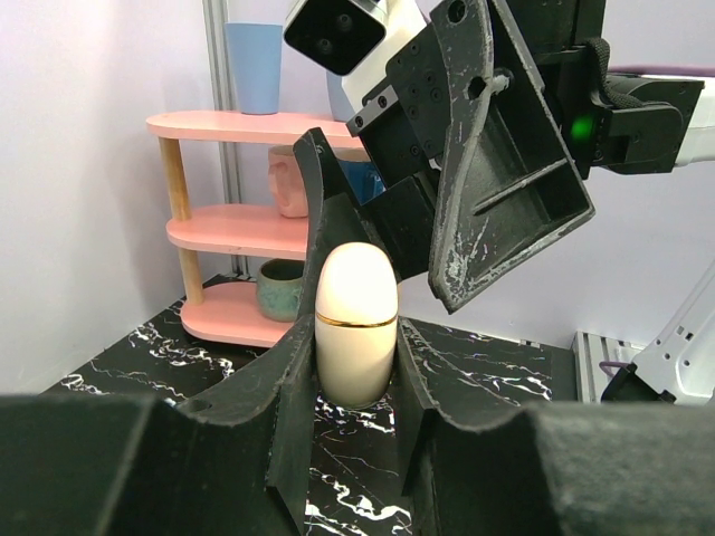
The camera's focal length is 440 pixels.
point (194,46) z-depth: 77.9 centimetres
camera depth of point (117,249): 71.4 centimetres
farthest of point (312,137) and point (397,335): point (312,137)
